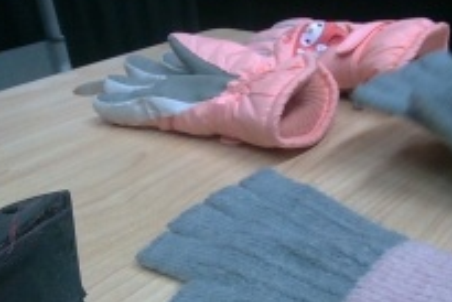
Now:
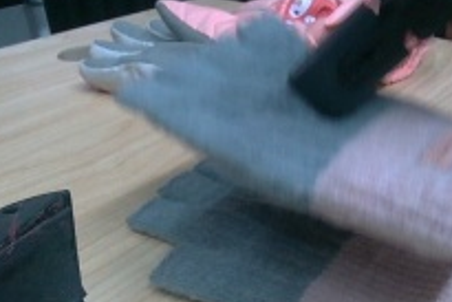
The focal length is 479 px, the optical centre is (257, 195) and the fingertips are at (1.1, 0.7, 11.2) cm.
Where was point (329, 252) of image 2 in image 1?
[344, 288]
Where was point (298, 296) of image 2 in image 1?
out of view
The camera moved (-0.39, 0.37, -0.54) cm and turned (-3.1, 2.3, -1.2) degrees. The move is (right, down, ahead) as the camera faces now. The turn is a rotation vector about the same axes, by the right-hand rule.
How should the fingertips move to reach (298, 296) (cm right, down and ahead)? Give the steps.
Match in image 1: out of view, so can't triangulate
Depth by eye ~ 18.0 cm
Right of the camera = (x - centre x) * depth / focal length = (298 - 257) * 18.0 / 479 = 1.5 cm
Down from the camera = (y - centre y) * depth / focal length = (296 - 195) * 18.0 / 479 = 3.8 cm
Offset = (right, down, depth) - fingertips = (1.5, 3.8, 18.0) - (1.1, 0.7, 11.2) = (0.4, 3.1, 6.8) cm
Between the fingers? no
